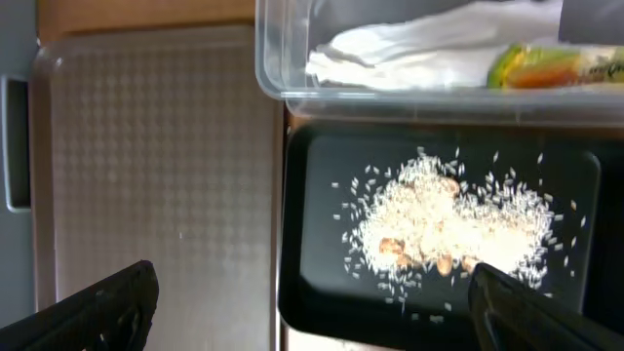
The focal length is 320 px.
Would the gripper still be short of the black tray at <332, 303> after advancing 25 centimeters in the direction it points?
No
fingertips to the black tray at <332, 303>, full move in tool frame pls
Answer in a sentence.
The fingertips will meet the black tray at <332, 303> after a gripper-frame move of 2.3 centimeters to the right, 17.6 centimeters down and 16.0 centimeters forward.
